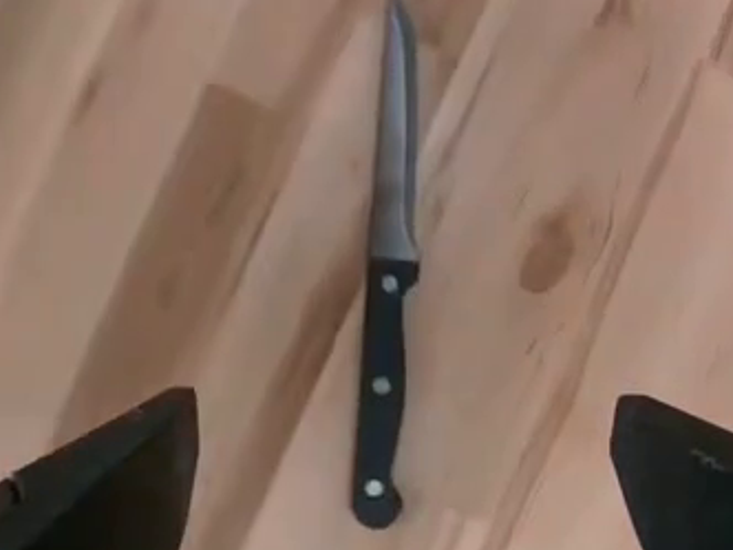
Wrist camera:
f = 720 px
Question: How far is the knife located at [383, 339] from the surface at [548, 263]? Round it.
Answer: 8 cm

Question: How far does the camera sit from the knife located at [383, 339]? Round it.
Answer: 28 cm

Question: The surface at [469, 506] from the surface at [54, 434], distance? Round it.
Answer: 17 cm

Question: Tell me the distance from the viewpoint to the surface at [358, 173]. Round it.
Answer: 29 cm

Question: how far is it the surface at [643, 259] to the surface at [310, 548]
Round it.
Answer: 18 cm

